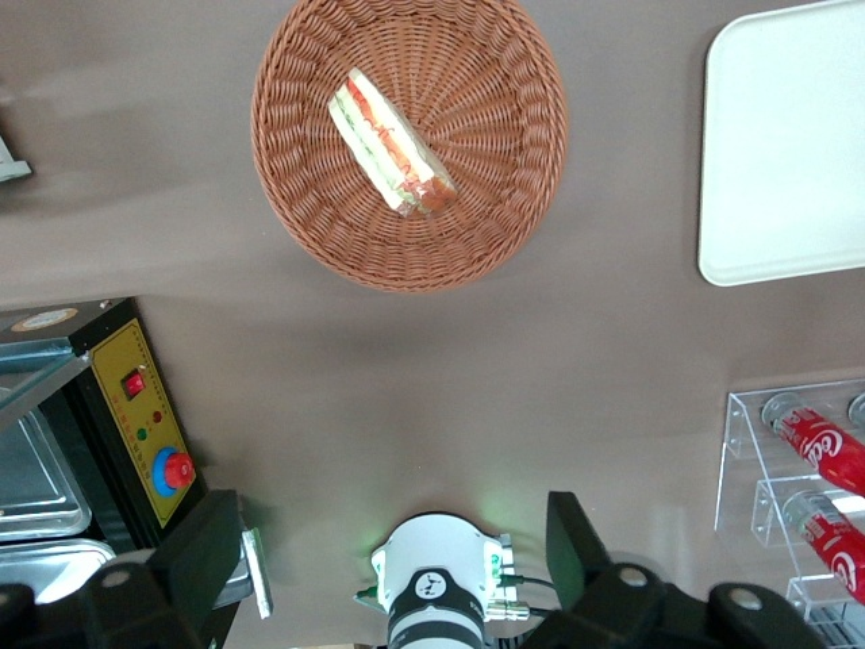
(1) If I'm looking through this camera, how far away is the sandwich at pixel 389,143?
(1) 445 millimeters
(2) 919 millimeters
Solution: 1
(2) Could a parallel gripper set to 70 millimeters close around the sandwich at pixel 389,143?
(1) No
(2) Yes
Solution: 2
